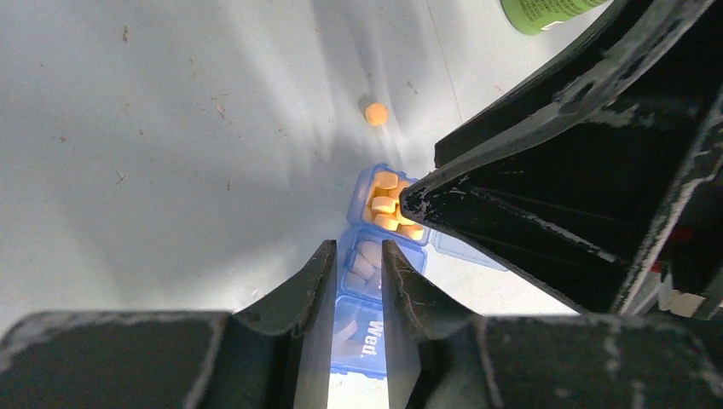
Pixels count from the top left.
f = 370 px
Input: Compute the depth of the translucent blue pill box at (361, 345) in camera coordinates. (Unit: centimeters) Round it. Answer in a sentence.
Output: I'd say 15 centimeters.
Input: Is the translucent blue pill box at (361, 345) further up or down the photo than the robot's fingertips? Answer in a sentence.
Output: In the photo, the translucent blue pill box at (361, 345) appears further down.
